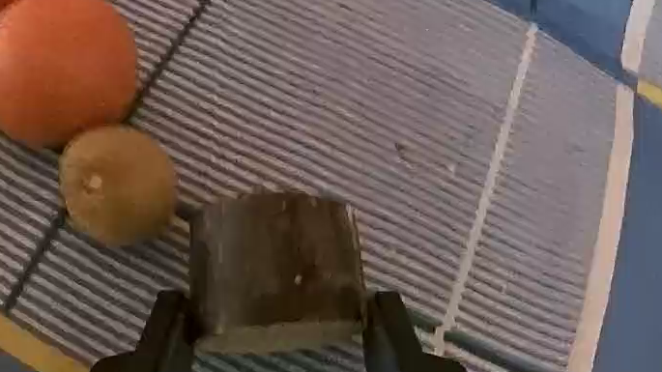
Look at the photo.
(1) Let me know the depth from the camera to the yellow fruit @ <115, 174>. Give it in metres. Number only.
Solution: 0.120
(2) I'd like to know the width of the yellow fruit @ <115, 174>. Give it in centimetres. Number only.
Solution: 2.5
